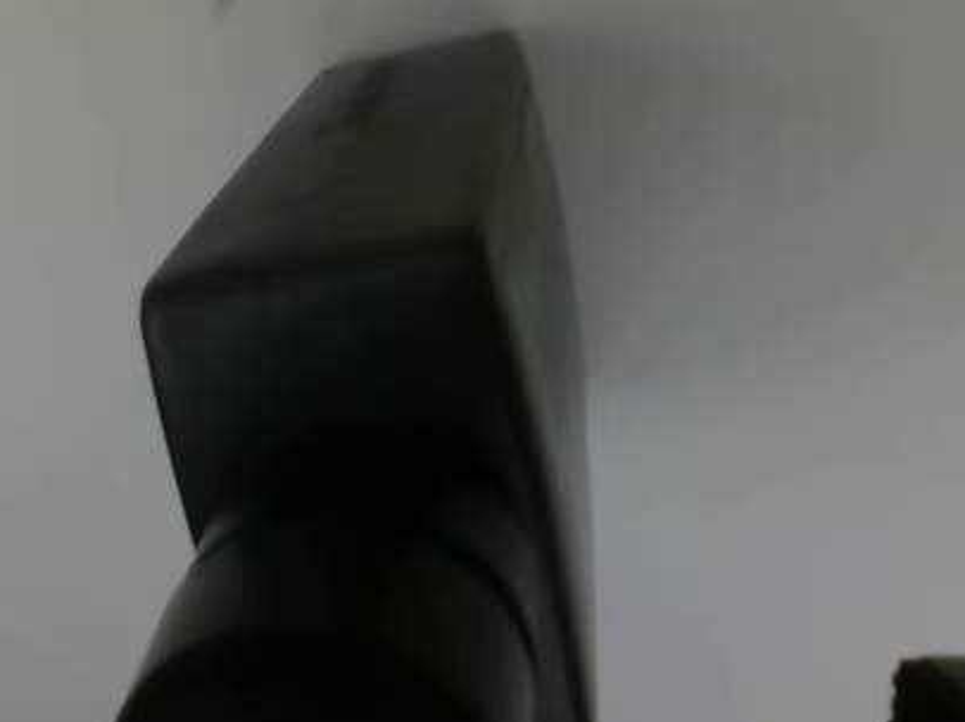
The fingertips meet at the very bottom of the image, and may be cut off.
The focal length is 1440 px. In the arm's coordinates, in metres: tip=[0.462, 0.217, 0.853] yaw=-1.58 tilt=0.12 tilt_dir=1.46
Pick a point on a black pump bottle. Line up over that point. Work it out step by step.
Black pump bottle: pixel (369, 459)
Spot straight below the gripper: (443, 701)
Error right in the image ≈ -0.008 m
Error up in the image ≈ 0.018 m
Image right, in the arm's axes = (cos(yaw), sin(yaw)) = (cos(-1.58), sin(-1.58)) = (-0.009, -1.000)
Image up, in the arm's axes = (-sin(yaw), cos(yaw)) = (1.000, -0.009)
Move = error right × image right + error up × image up = -0.008 × (-0.009, -1.000) + 0.018 × (1.000, -0.009) = (0.018, 0.008) m
New position = tip + move = (0.462, 0.217) + (0.018, 0.008) = (0.480, 0.225) m
Distance to move = √(0.018² + 0.008²) = 0.01970 m
Lined up to begin with (within 0.02 m)? 0.01970 < 0.02, so yes
